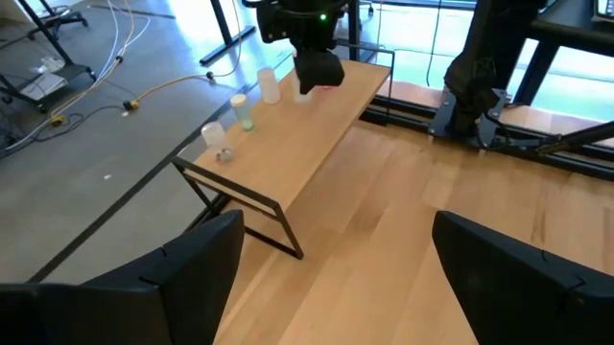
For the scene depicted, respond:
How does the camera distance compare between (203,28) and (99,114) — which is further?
(203,28)

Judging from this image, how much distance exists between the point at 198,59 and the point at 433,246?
3.017 m

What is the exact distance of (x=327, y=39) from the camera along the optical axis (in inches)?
17.32

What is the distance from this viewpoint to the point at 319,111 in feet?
1.852

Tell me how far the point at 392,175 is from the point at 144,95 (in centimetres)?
265.5

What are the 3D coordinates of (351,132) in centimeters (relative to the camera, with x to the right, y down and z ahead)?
(9.8, -10.0, 73.4)

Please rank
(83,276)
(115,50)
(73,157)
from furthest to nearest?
(115,50) > (73,157) > (83,276)

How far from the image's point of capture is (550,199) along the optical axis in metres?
0.552

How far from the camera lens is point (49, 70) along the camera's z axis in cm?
279.2

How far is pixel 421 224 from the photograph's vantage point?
0.551 m

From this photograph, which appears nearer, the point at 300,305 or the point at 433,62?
the point at 300,305

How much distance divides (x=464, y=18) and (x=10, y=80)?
430.8 centimetres

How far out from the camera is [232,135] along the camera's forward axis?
548 millimetres

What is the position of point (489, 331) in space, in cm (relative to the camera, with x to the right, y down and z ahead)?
(4.5, 3.9, 7.7)

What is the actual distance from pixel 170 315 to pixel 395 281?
0.476 m

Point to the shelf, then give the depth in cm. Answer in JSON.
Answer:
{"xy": [317, 134], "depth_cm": 52.2}

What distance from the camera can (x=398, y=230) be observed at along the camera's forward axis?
549mm

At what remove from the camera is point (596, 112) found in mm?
1840
